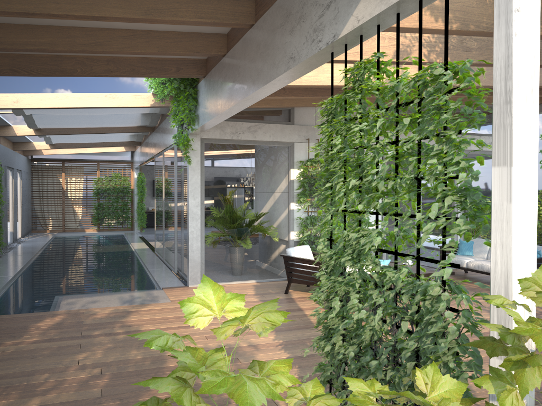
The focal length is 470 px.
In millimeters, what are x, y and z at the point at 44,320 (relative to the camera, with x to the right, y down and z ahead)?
(-2948, 1535, 6116)

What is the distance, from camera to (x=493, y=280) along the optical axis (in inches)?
77.8

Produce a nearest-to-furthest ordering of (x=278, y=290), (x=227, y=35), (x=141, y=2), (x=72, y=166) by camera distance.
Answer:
1. (x=141, y=2)
2. (x=227, y=35)
3. (x=278, y=290)
4. (x=72, y=166)

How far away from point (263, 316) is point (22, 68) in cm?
647

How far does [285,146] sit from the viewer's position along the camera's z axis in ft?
29.4

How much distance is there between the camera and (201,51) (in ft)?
19.0

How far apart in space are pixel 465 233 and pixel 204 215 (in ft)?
21.4

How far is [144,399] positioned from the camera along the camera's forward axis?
3.79 metres

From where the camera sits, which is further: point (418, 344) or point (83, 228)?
point (83, 228)

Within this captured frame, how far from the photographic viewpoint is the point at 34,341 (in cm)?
527

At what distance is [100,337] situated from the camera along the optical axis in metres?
5.41

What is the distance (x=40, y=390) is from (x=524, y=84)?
4.16m

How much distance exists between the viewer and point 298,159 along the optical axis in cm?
905

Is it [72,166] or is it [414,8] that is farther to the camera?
[72,166]

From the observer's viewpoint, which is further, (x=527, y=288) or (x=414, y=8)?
(x=414, y=8)

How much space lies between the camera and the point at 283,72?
4052 millimetres

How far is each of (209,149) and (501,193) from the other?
22.6ft

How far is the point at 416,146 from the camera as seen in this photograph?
2487mm

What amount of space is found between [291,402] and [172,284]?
7.77 meters

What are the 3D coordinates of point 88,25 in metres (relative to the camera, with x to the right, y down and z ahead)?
(-2.05, -2.00, 5.29)

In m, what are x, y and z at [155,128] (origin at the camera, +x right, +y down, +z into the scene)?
(-3.23, -2.08, 13.10)

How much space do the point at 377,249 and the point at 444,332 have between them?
2.27ft

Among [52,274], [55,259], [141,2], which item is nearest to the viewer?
[141,2]
